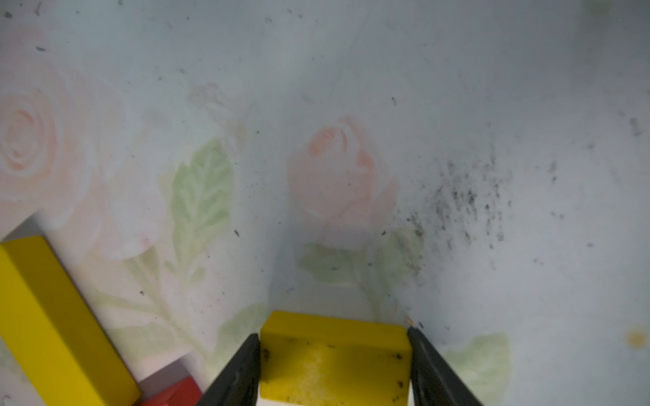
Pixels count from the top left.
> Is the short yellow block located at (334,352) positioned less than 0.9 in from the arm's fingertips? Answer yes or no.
Yes.
